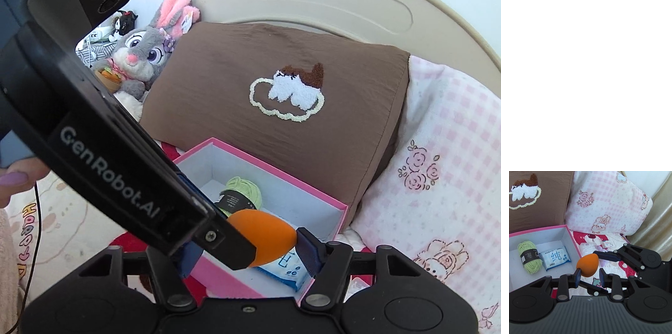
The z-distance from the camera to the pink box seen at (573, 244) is 0.349 m.
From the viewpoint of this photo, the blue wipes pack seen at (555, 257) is 0.370 m away.
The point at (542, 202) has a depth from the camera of 0.264 m.
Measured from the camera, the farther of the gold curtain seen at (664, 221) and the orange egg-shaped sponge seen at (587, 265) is the gold curtain.
